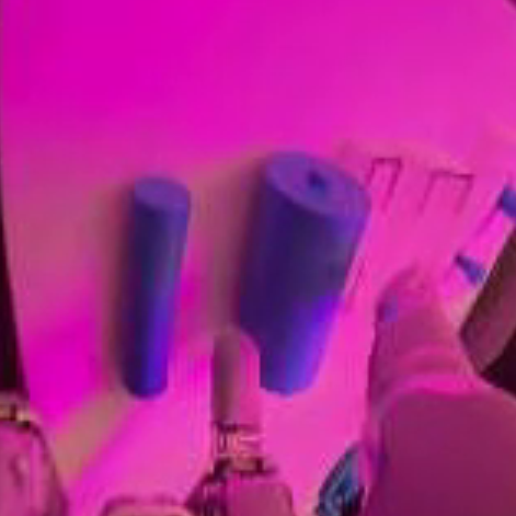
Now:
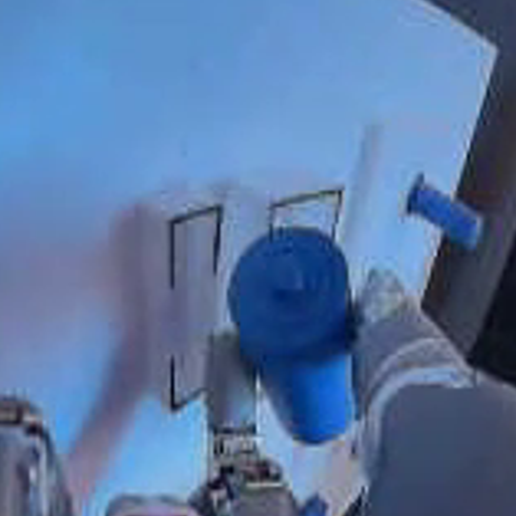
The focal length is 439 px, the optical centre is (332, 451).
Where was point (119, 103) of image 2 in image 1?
[355, 57]
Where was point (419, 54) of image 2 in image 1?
out of view
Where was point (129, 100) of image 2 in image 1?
[361, 57]
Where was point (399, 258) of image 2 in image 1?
[478, 245]
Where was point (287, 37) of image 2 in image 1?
[457, 47]
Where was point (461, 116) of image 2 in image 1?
out of view
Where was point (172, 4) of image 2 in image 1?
out of view
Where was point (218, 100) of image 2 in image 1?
[408, 79]
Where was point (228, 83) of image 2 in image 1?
[416, 69]
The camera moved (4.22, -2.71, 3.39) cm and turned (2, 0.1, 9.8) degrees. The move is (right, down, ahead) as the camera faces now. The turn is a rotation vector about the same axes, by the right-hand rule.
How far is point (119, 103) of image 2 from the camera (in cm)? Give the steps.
Match in image 1: (355, 57)
Lens distortion: too large to triangulate
Estimated depth ~ 8.7 cm
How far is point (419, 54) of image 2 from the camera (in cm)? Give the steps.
Match in image 1: out of view, so can't triangulate
Estimated depth ~ 17.9 cm
